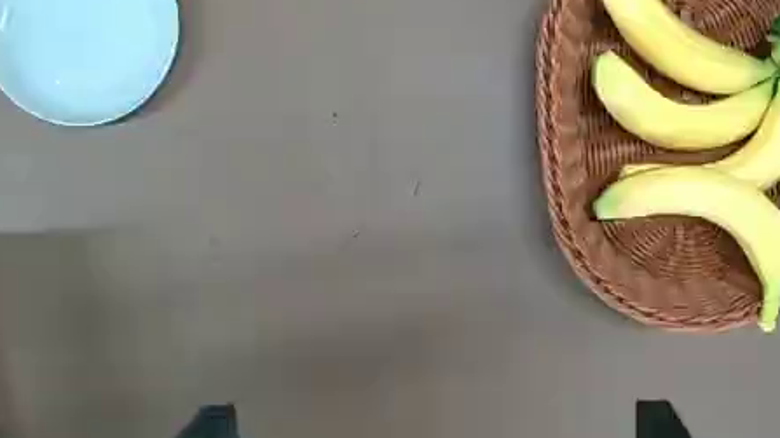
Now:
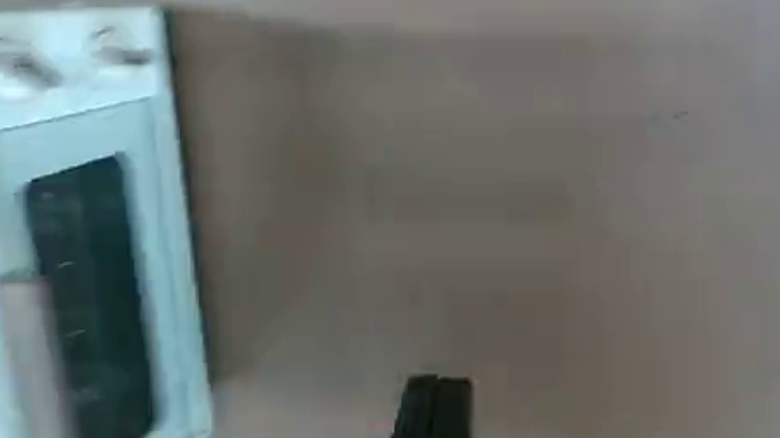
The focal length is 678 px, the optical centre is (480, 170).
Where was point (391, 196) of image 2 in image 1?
[159, 344]
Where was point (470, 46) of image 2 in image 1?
[198, 218]
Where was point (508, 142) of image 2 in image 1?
[239, 280]
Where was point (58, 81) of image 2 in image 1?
out of view
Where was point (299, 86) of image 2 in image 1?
[69, 276]
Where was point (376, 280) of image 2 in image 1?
[157, 418]
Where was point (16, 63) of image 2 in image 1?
out of view
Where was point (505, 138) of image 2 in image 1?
[236, 278]
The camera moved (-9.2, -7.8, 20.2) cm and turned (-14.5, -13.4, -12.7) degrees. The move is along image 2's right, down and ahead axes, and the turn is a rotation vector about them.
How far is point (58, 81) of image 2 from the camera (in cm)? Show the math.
Same point in image 1: out of view, so can't triangulate
Depth ≈ 40.0 cm
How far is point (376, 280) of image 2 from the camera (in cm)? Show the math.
Same point in image 1: (157, 418)
Lens distortion: small
Corrected for the turn = (157, 418) rotated by (14.5, 13.4, 12.7) degrees = (322, 175)
Parallax in y = 175 - 280 = -105 px
Pixels from centre = 175 - 170 = 5 px
Depth = (focal length * move down - pixels from centre * move ahead) / parallax = (678 * (-7.8) - 5 * 20.2) / (-105) = (-5288.4 - 101) / (-105) = -5389.4 / (-105) = 51.3 cm
